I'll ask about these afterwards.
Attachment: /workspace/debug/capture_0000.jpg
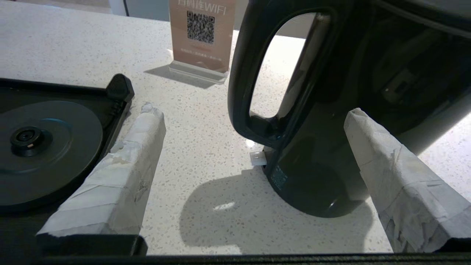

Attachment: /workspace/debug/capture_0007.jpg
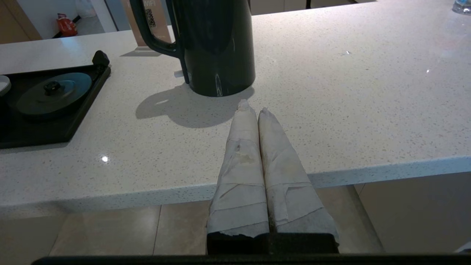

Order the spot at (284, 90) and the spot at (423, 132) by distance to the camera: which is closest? The spot at (423, 132)
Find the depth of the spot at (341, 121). 14.7 inches
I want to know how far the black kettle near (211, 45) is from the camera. 15.0 inches
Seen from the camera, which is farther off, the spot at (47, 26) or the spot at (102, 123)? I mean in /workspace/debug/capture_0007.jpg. The spot at (47, 26)
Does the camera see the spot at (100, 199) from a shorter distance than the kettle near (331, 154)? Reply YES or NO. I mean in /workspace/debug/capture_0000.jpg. YES
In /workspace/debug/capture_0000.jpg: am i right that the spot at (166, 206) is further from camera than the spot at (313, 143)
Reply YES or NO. YES
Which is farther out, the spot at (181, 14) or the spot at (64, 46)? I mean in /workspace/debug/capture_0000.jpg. The spot at (64, 46)
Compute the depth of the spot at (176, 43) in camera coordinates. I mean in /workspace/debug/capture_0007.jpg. 16.3 inches
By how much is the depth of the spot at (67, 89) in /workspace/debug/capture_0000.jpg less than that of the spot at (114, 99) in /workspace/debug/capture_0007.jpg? 5.3 inches
